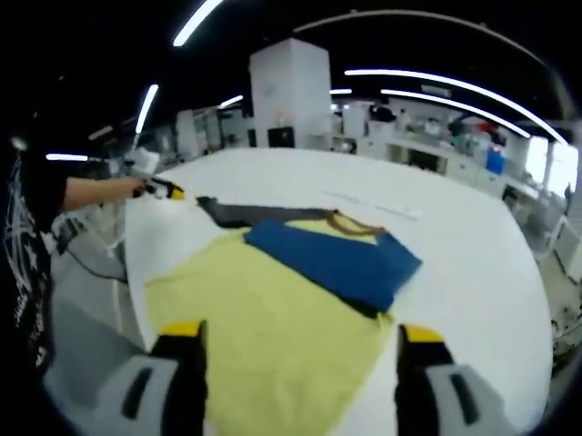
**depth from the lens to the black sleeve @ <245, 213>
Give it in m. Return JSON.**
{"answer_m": 0.48}

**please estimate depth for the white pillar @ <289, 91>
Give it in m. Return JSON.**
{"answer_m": 2.22}

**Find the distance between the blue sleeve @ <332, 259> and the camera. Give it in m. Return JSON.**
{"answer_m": 0.31}

